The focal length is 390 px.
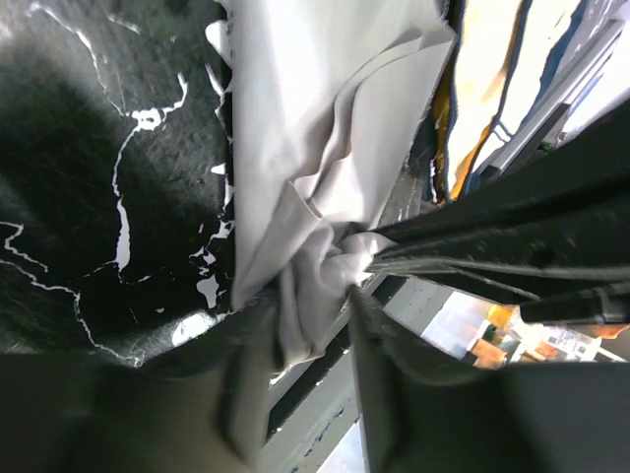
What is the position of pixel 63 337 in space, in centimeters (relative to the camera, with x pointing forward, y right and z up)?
(9.6, -6.4, -2.4)

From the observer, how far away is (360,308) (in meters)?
0.113

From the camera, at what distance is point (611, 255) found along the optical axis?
0.351ft

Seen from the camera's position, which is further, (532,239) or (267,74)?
(532,239)

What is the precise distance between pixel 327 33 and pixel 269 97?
0.029 meters

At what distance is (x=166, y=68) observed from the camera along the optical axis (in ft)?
0.282

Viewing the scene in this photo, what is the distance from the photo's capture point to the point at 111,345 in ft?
0.353

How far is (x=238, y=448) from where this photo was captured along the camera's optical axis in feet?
0.226

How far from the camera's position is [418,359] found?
0.247 ft

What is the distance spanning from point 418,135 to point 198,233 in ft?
0.427

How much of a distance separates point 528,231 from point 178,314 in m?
0.119

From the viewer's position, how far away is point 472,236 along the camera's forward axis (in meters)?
0.142

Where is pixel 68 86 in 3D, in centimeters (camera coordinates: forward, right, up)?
(7.3, -4.8, 3.0)

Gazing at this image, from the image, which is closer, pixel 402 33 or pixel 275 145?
pixel 275 145

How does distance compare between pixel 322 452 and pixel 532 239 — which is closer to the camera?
pixel 532 239

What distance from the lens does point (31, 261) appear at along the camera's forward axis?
82 millimetres

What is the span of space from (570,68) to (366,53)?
377mm

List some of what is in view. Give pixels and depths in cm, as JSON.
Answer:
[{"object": "grey fabric", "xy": [326, 118], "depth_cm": 13.3}]
